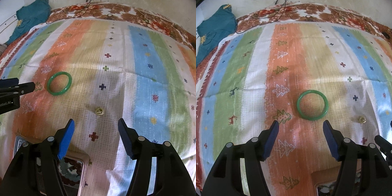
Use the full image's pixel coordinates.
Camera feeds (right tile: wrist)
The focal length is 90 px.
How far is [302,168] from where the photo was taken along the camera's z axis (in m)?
0.150

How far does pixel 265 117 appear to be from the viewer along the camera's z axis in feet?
0.655

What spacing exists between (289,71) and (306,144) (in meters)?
0.189

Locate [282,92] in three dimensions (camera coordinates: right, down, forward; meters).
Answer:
(-0.028, -0.015, 0.225)

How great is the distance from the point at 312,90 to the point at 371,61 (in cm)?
30.0

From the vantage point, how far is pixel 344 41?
30.7 centimetres

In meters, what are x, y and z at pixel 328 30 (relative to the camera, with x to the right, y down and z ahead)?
(0.162, -0.344, 0.349)

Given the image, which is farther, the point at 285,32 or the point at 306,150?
the point at 285,32

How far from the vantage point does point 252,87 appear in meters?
0.232

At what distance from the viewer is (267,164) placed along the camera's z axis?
15.1cm

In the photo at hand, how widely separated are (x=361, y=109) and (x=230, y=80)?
0.399 m

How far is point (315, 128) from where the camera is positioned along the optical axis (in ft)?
0.615

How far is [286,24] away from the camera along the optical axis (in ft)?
1.227

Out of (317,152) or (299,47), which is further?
(299,47)

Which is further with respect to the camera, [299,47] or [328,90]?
[299,47]

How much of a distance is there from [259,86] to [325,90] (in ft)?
0.561

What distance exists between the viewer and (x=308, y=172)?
0.146 m
